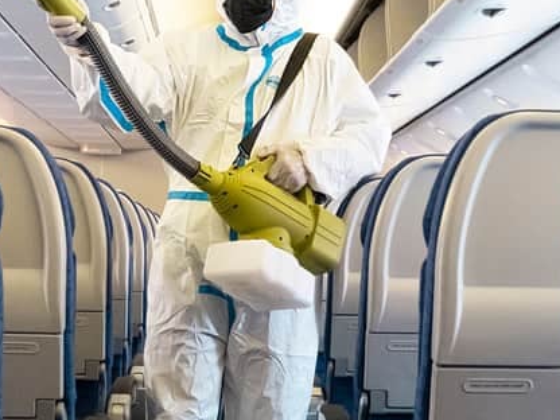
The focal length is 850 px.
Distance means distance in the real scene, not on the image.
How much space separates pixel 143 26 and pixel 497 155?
617 centimetres

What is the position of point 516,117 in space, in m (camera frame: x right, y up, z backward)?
(0.57, 0.22, -2.14)

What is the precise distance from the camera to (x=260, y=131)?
297 cm

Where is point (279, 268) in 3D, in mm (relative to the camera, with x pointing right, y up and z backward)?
(-6, -168, -2401)

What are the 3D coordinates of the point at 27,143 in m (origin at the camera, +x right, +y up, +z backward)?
(-0.72, 0.19, -2.39)

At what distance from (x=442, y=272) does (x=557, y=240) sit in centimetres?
33

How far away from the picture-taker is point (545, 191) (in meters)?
2.19

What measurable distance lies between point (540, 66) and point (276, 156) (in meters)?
4.61

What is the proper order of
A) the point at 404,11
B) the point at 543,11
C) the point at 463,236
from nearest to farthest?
the point at 463,236
the point at 543,11
the point at 404,11

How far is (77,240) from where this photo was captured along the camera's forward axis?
12.5 ft

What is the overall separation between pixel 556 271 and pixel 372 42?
810 centimetres

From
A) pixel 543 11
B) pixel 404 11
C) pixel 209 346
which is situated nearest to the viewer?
pixel 209 346

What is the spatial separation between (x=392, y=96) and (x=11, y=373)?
6991 mm

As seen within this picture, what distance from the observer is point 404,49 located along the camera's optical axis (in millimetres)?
7108

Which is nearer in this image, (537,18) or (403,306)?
(403,306)

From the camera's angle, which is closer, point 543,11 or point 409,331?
point 409,331

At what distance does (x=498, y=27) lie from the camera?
5890 millimetres

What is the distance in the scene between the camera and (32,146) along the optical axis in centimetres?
240

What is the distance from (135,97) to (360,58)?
8.32m

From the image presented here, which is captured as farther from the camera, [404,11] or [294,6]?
[404,11]

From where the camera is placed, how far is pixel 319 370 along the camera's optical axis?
464 centimetres

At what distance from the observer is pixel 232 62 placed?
10.2 feet

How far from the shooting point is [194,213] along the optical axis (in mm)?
2852
